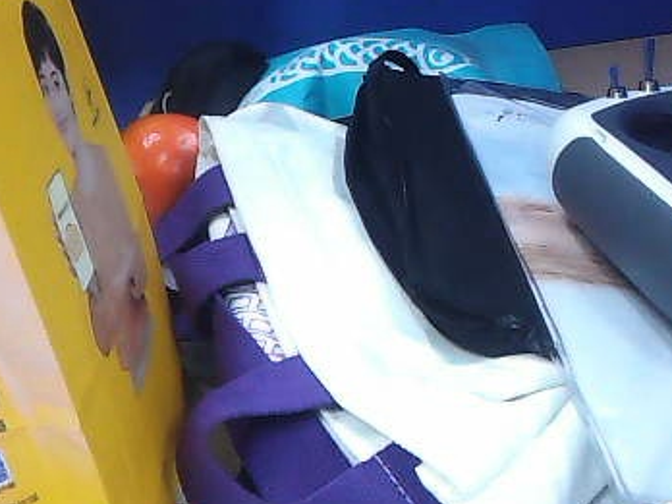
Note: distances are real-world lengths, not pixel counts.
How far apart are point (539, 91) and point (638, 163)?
20.1 cm

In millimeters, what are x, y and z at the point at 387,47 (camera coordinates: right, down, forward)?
(35, -141, 605)

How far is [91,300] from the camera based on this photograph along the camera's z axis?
28.0 cm

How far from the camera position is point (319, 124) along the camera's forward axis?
513 mm

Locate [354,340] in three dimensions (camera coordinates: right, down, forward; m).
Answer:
(0.007, 0.035, 0.346)

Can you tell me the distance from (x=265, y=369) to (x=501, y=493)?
3.86 inches

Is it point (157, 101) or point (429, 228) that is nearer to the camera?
point (429, 228)

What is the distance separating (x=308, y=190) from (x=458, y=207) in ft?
0.26

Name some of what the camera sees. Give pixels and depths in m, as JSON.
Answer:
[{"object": "white-purple cloth bag", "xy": [356, 369], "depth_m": 0.327}]

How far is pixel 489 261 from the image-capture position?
0.36m

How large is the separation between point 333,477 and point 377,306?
88mm

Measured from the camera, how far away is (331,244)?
15.59 inches

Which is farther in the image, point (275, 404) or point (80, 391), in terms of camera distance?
point (275, 404)

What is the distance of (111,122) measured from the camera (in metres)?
0.33

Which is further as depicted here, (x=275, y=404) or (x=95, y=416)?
(x=275, y=404)

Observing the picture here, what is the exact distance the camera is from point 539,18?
711 millimetres

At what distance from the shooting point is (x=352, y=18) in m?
0.70

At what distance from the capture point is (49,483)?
0.856 ft
